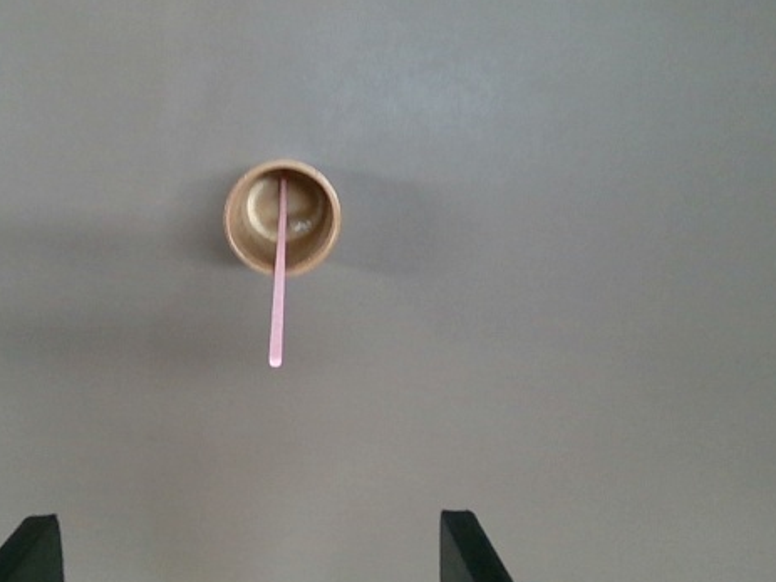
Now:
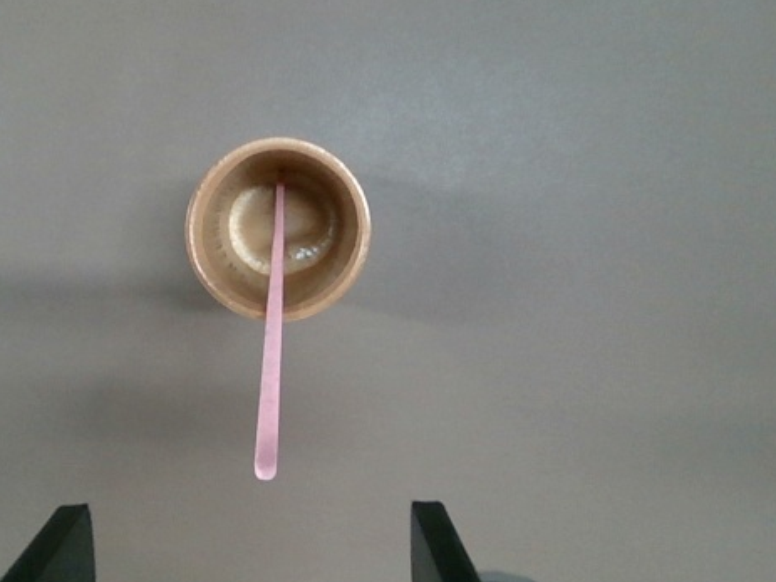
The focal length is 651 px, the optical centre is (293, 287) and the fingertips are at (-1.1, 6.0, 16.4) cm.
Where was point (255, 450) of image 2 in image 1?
[269, 349]
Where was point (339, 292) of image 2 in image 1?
[323, 254]
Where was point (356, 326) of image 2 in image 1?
[336, 277]
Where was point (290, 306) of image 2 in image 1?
[290, 265]
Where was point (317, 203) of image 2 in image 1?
[310, 191]
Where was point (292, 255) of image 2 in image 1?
[292, 228]
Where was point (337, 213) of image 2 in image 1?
[324, 198]
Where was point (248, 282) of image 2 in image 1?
[262, 248]
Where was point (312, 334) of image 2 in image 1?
[304, 284]
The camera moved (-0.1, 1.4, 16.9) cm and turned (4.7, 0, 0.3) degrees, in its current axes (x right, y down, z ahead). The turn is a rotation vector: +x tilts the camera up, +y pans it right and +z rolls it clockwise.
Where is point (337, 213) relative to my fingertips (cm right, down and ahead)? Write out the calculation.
Match in image 1: (324, 198)
Lens distortion: small
Corrected for the turn = (324, 198) rotated by (-4.7, 0, -0.3) degrees = (323, 252)
Parallax in y = 252 - 213 = 39 px
Pixels from centre = 252 - 287 = -35 px
Depth = (focal length · move down - pixels from centre · move ahead) / parallax = (651 · 1.4 - (-35) · 16.9) / 39 = (911.4 - (-591.5)) / 39 = 1502.9 / 39 = 38.5 cm
Right of the camera = (x - centre x) · depth / focal length = (337 - 293) · 38.5 / 651 = 2.6 cm
Down from the camera = (y - centre y) · depth / focal length = (213 - 287) · 38.5 / 651 = -4.4 cm
From the fingertips = (right, down, depth) - fingertips = (2.6, -4.4, 38.5) - (-1.1, 6.0, 16.4) = (3.7, -10.4, 22.1) cm
Is that point where the fingertips would close? no
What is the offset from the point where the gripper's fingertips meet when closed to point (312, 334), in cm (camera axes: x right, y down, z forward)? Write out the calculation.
Match in image 1: (304, 284)
Lens distortion: small
Corrected for the turn = (304, 284) rotated by (-4.7, 0, -0.3) degrees = (304, 337)
Parallax in x = 304 - 312 = -8 px, too small to triangulate
Depth by eye ≈ 41.7 cm
Right of the camera = (x - centre x) · depth / focal length = (312 - 293) · 41.7 / 651 = 1.2 cm
Down from the camera = (y - centre y) · depth / focal length = (334 - 287) · 41.7 / 651 = 3.0 cm
From the fingertips = (right, down, depth) - fingertips = (1.2, 3.0, 41.7) - (-1.1, 6.0, 16.4) = (2.3, -3.0, 25.3) cm
Is that point where the fingertips would close? no
